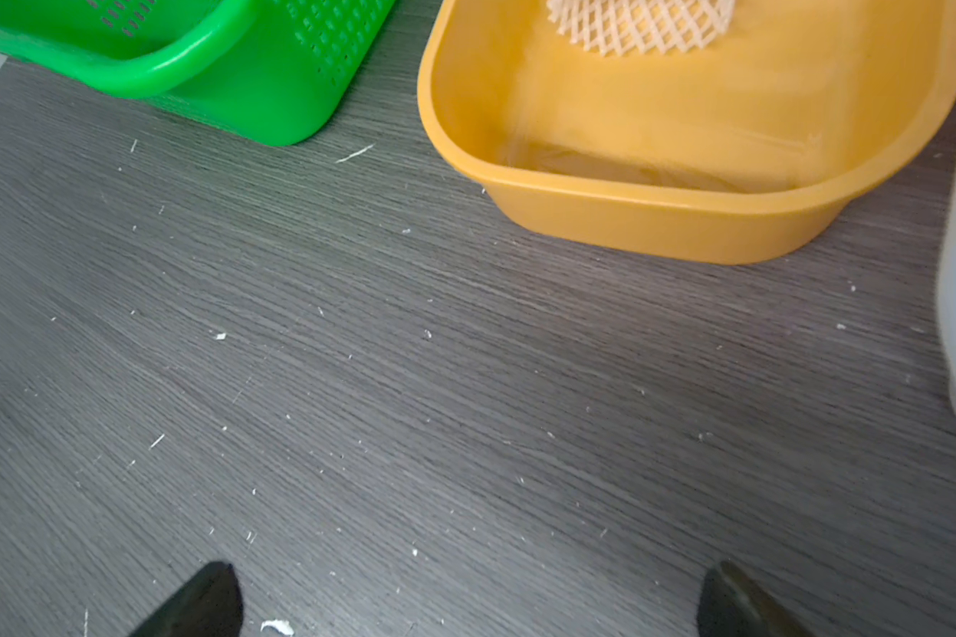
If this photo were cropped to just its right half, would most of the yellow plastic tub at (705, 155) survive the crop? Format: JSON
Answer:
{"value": "yes"}
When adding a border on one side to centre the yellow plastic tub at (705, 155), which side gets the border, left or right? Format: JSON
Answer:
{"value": "right"}
